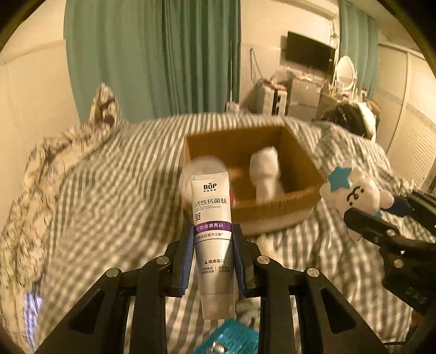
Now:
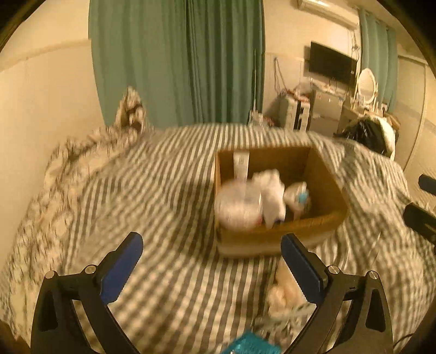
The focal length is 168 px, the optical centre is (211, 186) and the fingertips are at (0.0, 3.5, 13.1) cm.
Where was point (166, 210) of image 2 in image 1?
[139, 199]
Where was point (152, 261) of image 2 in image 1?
[124, 249]
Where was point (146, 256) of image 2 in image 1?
[119, 246]
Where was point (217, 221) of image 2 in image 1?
[183, 200]
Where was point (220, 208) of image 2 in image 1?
[185, 187]
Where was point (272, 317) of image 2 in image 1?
[254, 302]
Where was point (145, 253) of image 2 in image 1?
[118, 243]
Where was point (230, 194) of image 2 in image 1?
[195, 173]
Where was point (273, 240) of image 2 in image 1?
[247, 219]
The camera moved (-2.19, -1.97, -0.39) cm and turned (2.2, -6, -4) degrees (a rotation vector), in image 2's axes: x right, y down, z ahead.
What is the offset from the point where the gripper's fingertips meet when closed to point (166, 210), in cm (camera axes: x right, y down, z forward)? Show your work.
In image 1: (139, 199)
Lens distortion: small
Without the rotation = (139, 199) rotated by (-2.2, 6, 4) degrees = (158, 201)
Parallax in y = 201 - 210 = -9 px, too small to triangulate
Estimated depth ~ 35.1 cm
Right of the camera ~ -9.7 cm
Down from the camera ~ 5.1 cm
From the fingertips = (right, down, depth) - fingertips = (-9.7, 5.1, 35.1) - (0.0, 3.5, 13.1) = (-9.7, 1.6, 22.0) cm
Between the fingers? no
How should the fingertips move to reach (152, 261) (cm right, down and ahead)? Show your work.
In image 1: (124, 249)
Lens distortion: large, but it mostly cancels out here
Without the rotation = (124, 249) rotated by (-2.2, 6, 4) degrees = (140, 248)
Parallax in y = 248 - 261 = -13 px
Pixels from centre = 248 - 186 = 62 px
Depth = (focal length * move down - pixels from centre * move ahead) / parallax = (168 * (-1.97) - 62 * (-0.39)) / (-13) = (-330.96 - (-24.18)) / (-13) = -306.78 / (-13) = 23.6 cm
Right of the camera ~ -9.4 cm
Down from the camera ~ 11.8 cm
From the fingertips = (right, down, depth) - fingertips = (-9.4, 11.8, 23.6) - (0.0, 3.5, 13.1) = (-9.4, 8.3, 10.5) cm
Between the fingers? no
